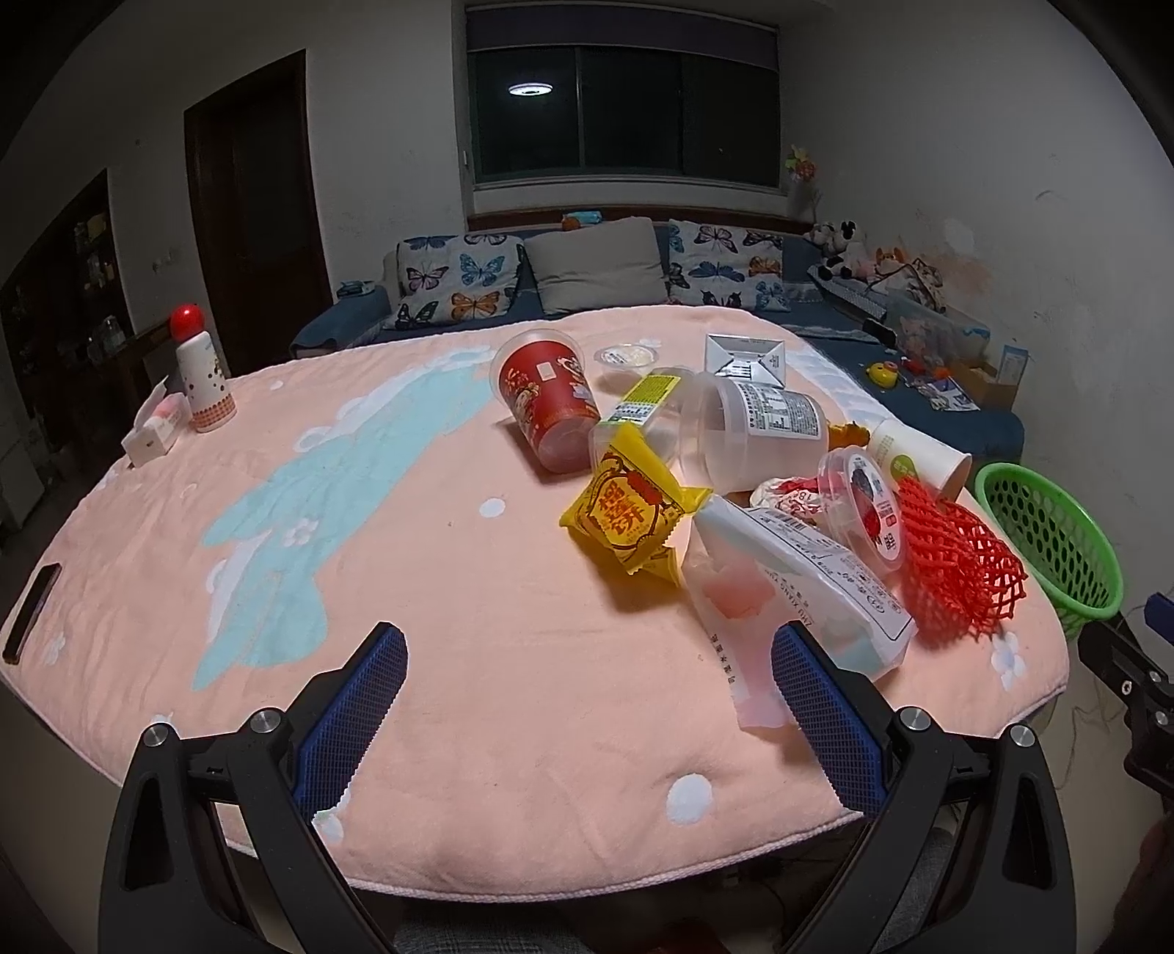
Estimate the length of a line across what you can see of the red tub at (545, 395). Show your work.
Real size ~ 6.9 cm
Edges: (513, 423), (588, 382)
Apparent size = sqrt((588 - 513)**2 + (423 - 382)**2) = 85 px
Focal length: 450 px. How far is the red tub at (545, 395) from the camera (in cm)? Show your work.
Depth = focal length * real size / apparent size = 450 * 6.9 / 85 = 36.5 cm
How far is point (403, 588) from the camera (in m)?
0.273
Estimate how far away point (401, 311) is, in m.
1.763
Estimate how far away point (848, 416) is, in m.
0.433
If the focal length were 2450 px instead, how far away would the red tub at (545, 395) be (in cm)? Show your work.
Depth = focal length * real size / apparent size = 2450 * 6.9 / 85 = 198.9 cm
